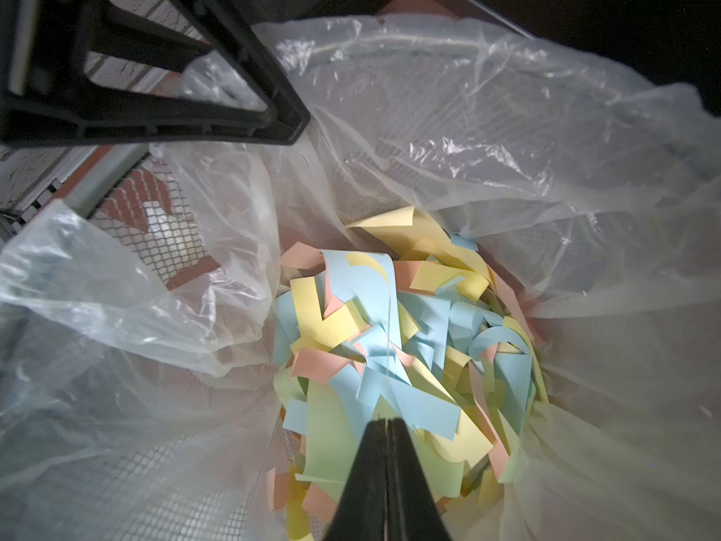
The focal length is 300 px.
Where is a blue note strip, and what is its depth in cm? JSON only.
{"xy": [431, 414], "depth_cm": 22.1}
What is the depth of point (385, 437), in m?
0.08
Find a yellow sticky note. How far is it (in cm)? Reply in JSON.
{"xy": [434, 275], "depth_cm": 23.9}
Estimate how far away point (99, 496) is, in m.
0.12
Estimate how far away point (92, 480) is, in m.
0.11
